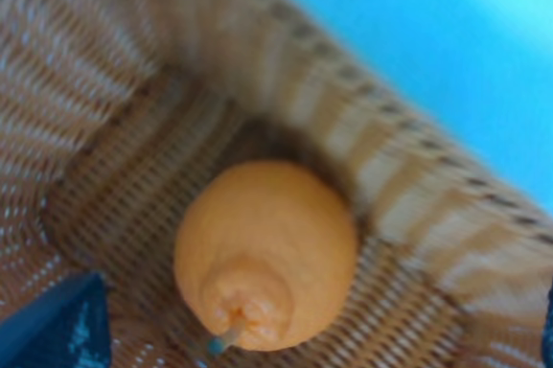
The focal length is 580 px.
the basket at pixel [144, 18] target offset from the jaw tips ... left: 7.8 centimetres / up: 3.4 centimetres / forward: 17.5 centimetres
